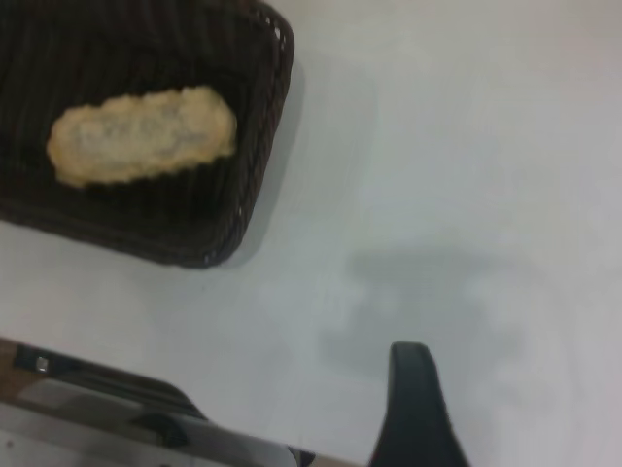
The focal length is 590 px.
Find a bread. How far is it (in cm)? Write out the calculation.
Position in the image: (130, 138)
Edges: (48, 153), (236, 117)
Span in pixels = √((236 − 48)² + (153 − 117)²) = 191 px
Physical span ≈ 15.1 cm
Distance from the camera = focal length × physical span ÷ span in pixels = 590 × 15.1 ÷ 191 = 46.6 cm
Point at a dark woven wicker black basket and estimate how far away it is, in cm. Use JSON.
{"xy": [70, 53], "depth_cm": 51.6}
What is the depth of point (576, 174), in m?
0.509
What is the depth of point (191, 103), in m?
0.459
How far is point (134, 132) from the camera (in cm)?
46.1
